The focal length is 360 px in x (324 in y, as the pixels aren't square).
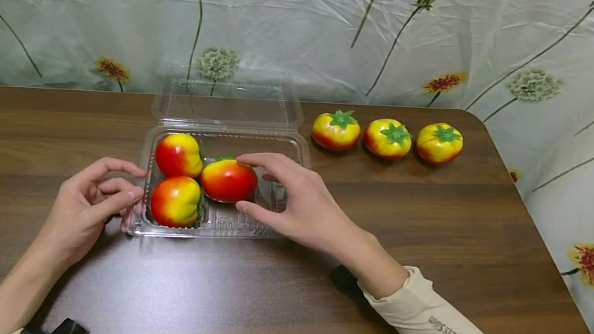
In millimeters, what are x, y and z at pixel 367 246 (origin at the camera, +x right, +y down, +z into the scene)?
(75, 95, 403)

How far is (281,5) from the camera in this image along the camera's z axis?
530 millimetres

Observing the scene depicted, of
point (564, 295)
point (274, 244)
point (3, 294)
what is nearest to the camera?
point (3, 294)

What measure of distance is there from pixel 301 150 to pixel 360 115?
0.269 meters

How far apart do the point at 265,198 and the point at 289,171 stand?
0.422 feet

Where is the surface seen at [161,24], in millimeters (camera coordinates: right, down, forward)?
(-210, -245, 524)

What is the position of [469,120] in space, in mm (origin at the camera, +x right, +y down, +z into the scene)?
(316, -97, 689)

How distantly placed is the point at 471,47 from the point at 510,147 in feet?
1.000

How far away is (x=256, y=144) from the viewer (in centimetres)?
52.6

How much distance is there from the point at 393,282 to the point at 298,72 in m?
0.424

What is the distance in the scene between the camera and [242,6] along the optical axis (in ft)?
1.700

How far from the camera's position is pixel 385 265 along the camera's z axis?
1.313ft

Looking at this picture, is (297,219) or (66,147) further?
(66,147)

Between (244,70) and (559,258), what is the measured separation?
0.608 metres

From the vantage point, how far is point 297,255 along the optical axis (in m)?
0.489

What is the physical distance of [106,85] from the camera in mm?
628

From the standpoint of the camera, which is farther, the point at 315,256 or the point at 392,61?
the point at 392,61

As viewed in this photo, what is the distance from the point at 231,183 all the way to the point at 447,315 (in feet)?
0.944

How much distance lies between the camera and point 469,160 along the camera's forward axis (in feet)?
2.109

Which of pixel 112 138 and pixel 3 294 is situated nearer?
pixel 3 294

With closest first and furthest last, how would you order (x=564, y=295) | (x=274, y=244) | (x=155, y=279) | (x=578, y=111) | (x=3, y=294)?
(x=3, y=294) < (x=155, y=279) < (x=274, y=244) < (x=564, y=295) < (x=578, y=111)

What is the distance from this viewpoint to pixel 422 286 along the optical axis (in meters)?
0.407

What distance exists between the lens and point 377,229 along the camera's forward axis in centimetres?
55.4
